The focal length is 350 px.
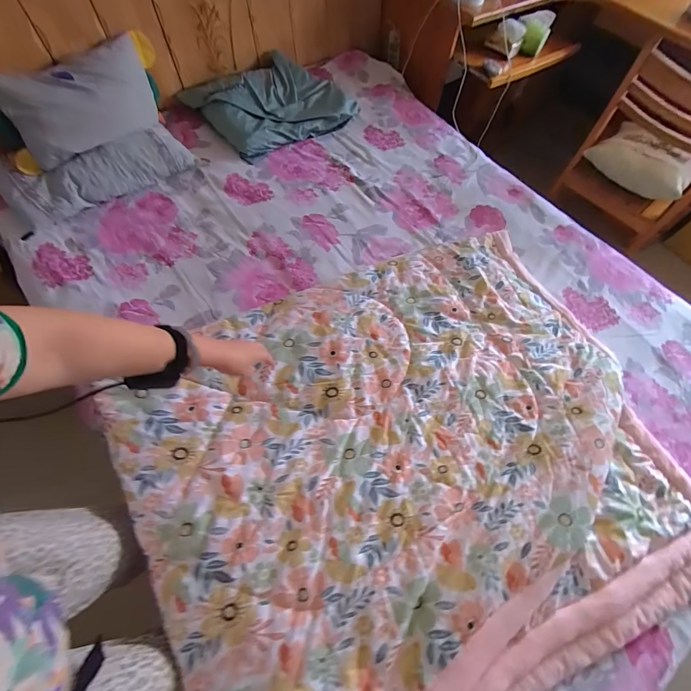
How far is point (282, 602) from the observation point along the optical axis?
609 millimetres

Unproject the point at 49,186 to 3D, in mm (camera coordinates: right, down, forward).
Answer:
(-807, -433, 977)

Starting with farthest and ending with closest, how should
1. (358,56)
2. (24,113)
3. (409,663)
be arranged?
(358,56) > (24,113) > (409,663)

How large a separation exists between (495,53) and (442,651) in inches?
70.52

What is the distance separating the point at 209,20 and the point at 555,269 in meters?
1.273

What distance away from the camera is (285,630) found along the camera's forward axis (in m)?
0.591

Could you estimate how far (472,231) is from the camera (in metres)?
1.076

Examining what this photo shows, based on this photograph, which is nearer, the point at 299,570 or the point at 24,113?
the point at 299,570

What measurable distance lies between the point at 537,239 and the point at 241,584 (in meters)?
1.182

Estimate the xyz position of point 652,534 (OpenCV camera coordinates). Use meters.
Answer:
(0.615, 0.378, 0.678)

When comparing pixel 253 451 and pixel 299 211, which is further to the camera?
pixel 299 211

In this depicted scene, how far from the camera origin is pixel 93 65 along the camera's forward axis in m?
0.941

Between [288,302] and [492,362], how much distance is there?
51.6cm

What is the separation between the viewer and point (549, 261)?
1.047m

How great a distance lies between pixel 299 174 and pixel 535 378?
3.054ft

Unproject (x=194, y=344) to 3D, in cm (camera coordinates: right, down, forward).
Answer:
(-22.2, -0.2, 52.3)

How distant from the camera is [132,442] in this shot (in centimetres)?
70.2

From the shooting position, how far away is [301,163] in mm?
1157

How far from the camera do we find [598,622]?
0.620 m

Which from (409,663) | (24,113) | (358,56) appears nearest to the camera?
(409,663)

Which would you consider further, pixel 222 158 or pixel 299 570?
pixel 222 158

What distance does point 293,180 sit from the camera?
111.8 centimetres

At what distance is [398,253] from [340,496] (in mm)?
672
